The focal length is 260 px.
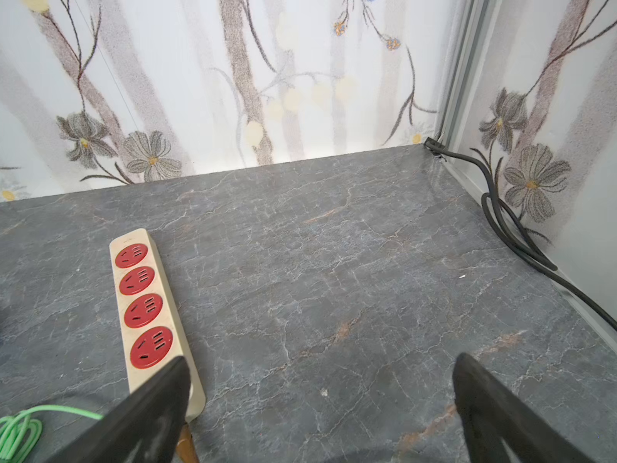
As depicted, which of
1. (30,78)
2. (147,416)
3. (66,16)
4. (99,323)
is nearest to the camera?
(147,416)

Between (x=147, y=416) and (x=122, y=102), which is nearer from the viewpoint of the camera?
(x=147, y=416)

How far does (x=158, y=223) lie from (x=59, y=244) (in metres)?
0.15

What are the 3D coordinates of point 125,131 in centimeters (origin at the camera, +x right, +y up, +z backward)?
(-33.8, 17.3, -48.7)

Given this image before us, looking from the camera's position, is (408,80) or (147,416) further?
(408,80)

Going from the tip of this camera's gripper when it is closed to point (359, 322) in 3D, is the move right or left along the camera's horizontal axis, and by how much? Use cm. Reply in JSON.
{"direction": "right", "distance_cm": 5.3}

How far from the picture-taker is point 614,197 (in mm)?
284

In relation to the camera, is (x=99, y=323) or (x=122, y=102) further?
(x=122, y=102)

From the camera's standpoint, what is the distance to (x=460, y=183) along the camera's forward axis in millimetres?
439

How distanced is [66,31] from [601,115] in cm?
72.3

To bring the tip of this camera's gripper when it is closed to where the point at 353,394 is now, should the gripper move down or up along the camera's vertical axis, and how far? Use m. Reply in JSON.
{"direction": "down", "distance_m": 0.089}

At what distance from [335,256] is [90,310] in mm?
310

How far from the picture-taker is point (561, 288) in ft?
0.94

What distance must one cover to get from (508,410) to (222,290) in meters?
0.31

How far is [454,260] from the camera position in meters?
0.33

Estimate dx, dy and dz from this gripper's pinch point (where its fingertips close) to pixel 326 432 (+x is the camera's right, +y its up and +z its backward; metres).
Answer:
(0.012, -0.108, -0.124)

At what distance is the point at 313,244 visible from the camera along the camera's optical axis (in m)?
0.37

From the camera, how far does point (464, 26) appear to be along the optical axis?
0.42 m

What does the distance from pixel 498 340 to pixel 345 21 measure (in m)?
0.47

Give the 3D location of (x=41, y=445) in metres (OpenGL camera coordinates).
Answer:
(-0.230, -0.171, -0.237)

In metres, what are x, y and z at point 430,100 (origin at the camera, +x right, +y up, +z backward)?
(0.242, 0.240, -0.500)

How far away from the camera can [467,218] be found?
379mm

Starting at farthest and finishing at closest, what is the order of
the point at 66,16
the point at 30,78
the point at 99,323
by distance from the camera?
the point at 30,78, the point at 66,16, the point at 99,323

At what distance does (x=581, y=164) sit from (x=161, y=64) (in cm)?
62.0

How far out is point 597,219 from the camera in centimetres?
30.3

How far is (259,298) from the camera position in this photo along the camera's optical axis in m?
0.32

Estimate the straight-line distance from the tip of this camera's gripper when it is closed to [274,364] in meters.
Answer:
0.18
